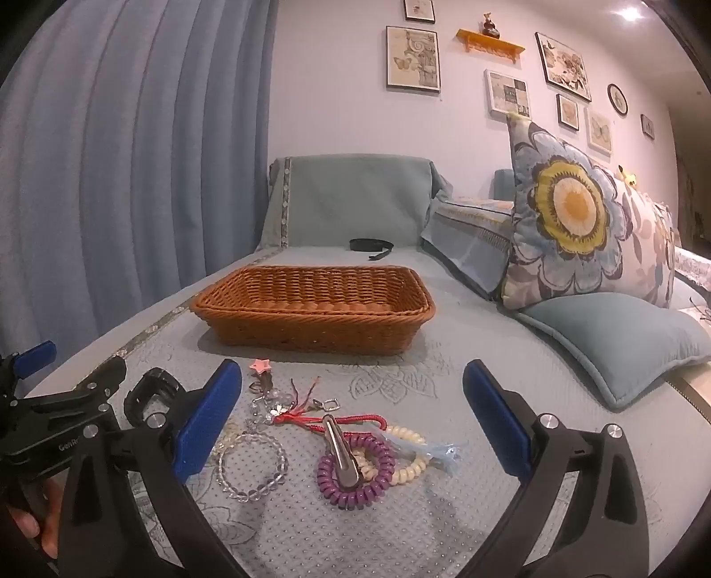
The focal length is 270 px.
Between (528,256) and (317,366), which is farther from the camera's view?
(528,256)

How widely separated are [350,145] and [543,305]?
4.084ft

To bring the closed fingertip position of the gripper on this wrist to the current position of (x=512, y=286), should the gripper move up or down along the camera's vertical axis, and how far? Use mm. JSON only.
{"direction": "up", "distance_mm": 41}

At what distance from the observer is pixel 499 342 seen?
34.8cm

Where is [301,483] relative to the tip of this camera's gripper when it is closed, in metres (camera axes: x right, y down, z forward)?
(-0.037, 0.095, 0.019)

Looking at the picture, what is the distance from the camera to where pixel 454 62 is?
1.102 meters

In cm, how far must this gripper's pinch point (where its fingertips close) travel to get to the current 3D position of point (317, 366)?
17.2

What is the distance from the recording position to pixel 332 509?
0.130 metres

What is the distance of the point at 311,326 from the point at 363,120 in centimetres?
134.9

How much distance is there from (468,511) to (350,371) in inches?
7.32

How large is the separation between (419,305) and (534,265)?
0.253 metres

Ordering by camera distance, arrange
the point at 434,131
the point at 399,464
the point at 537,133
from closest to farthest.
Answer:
the point at 399,464, the point at 537,133, the point at 434,131

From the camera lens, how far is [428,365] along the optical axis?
0.954 ft

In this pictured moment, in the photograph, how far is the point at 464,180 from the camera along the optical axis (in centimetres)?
133.3

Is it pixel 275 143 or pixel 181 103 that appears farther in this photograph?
pixel 275 143

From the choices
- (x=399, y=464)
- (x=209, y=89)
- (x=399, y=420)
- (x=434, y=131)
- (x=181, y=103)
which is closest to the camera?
(x=399, y=464)

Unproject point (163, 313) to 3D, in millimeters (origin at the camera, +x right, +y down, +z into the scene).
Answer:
(-362, 46, 427)

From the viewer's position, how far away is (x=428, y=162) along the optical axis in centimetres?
121.6

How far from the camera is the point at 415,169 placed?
1199mm

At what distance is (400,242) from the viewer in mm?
1205

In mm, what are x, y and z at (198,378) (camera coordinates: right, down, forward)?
(-168, 97, 250)

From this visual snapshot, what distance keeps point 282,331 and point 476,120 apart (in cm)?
155.9

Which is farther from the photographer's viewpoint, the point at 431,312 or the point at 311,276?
the point at 311,276

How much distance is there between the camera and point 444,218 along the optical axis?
101.2cm

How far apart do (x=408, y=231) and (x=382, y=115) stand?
2.207ft

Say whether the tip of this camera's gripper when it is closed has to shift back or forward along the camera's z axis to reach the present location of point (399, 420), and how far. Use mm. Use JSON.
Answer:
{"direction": "forward", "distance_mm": 80}

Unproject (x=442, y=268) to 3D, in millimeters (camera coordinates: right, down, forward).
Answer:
(275, -64, 825)
